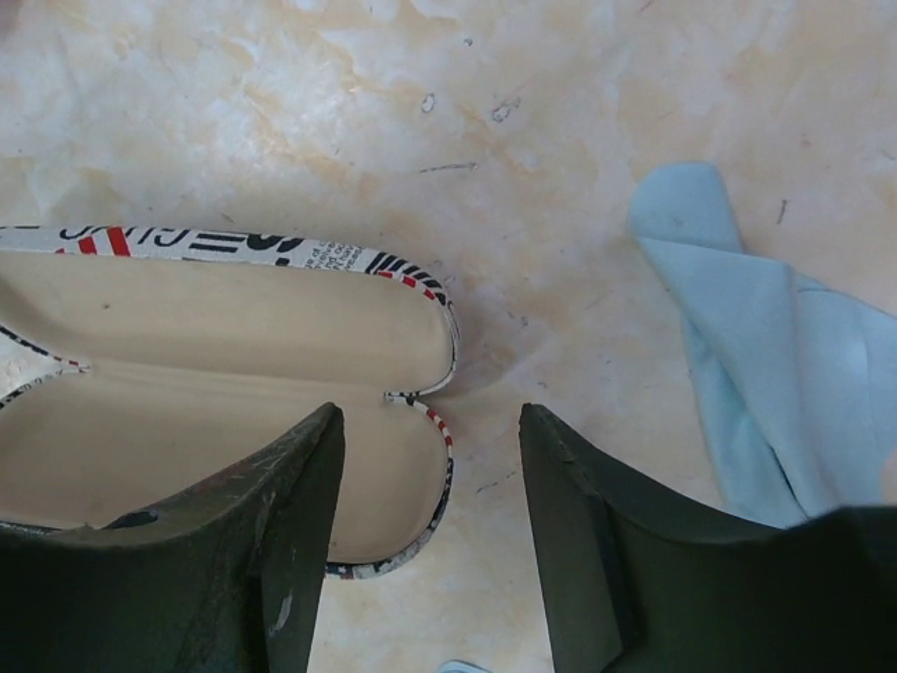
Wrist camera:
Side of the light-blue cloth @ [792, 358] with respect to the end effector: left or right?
right
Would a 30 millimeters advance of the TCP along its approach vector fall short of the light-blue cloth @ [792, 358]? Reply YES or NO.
NO
